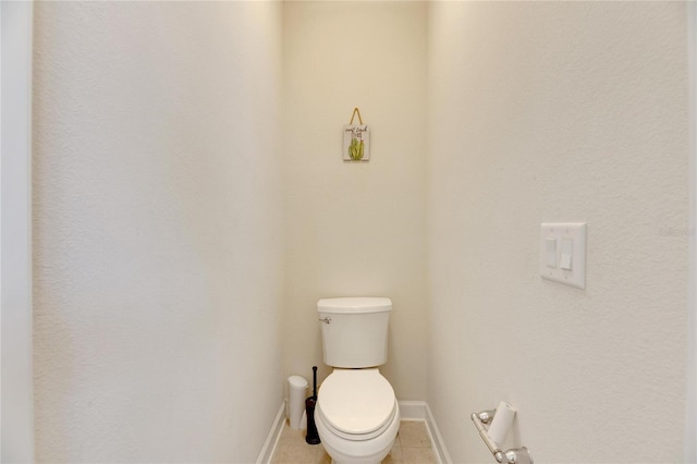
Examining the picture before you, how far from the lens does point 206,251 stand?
2.88ft

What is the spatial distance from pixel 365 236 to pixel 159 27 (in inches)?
53.4

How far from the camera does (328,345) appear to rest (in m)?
1.67

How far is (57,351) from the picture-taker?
44 cm

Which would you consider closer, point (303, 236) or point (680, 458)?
point (680, 458)

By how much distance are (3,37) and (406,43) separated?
1864 millimetres

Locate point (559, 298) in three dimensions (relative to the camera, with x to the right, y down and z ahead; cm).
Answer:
(41, 13, 59)

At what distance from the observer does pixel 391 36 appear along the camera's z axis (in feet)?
5.95

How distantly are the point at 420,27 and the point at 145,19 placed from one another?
1.65m

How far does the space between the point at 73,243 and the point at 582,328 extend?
2.77 feet

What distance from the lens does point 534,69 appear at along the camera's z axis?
0.68m

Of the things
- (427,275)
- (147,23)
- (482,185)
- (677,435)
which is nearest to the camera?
(677,435)

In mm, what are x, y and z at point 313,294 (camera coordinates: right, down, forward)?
(-214, 379, 1823)

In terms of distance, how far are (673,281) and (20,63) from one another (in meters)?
0.86

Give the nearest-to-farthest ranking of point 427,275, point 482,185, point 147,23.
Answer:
point 147,23, point 482,185, point 427,275

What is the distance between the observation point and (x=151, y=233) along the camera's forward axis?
643 millimetres

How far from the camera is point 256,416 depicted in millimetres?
1288

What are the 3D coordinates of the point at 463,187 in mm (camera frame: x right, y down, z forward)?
(445, -171, 1166)

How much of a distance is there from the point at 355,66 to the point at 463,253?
1329mm

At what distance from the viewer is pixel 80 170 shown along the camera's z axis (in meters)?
0.48

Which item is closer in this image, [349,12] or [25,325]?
[25,325]

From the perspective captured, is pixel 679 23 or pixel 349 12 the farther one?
pixel 349 12

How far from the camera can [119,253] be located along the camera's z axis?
552mm
